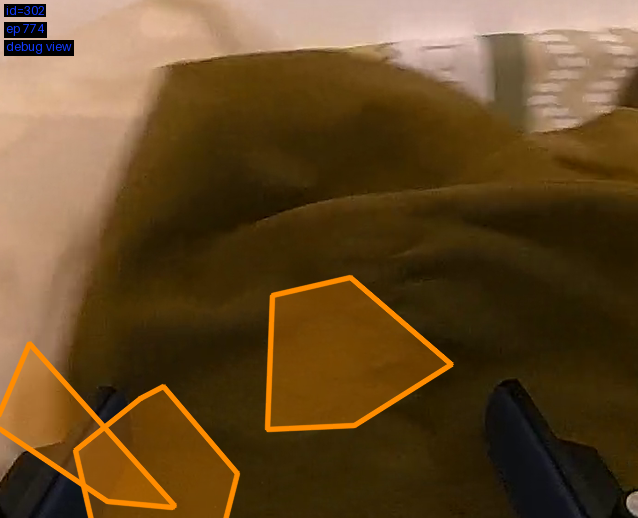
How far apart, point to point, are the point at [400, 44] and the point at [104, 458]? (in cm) approx 25 cm
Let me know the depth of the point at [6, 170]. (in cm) The depth is 17 cm.
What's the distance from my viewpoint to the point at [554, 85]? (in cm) The depth is 27 cm.
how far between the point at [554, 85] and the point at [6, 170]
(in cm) Best guess: 26 cm.
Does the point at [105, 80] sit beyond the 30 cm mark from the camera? no
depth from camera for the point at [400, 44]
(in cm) Roughly 28 cm from the viewpoint.
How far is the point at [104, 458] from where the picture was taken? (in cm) 10 cm, roughly.
